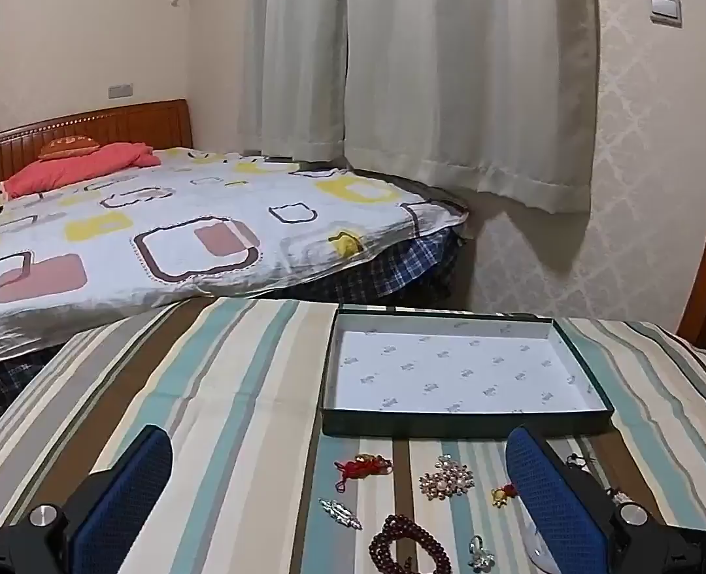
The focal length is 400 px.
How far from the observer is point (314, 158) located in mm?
1480

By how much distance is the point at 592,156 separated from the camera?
0.875 meters

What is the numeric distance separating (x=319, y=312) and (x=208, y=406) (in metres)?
0.273

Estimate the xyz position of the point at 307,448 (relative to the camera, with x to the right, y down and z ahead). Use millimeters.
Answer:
(-44, 157, 369)

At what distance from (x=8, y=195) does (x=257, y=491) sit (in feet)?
6.928

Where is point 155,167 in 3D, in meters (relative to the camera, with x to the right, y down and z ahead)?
(-1.007, -0.631, 1.834)

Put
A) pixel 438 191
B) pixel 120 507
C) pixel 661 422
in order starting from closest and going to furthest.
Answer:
pixel 120 507 → pixel 661 422 → pixel 438 191

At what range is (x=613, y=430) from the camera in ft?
1.270

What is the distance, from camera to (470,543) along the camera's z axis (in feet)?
0.890

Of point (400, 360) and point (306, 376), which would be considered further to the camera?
point (400, 360)

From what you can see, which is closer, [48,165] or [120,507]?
[120,507]

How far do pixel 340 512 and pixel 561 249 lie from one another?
3.223 feet

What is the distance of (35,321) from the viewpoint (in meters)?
0.505

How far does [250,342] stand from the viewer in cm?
53.8

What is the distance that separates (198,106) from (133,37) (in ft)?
2.392

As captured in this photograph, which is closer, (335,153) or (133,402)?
(133,402)

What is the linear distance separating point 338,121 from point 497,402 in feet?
4.191

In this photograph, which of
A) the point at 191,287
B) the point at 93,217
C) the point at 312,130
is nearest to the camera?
the point at 191,287

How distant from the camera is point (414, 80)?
3.541 ft

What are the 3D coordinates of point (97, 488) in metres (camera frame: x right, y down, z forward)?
(-0.058, 0.045, 0.069)

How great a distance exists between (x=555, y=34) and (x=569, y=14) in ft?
0.269

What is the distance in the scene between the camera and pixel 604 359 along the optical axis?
521 millimetres

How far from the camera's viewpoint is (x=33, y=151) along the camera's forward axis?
1.789m
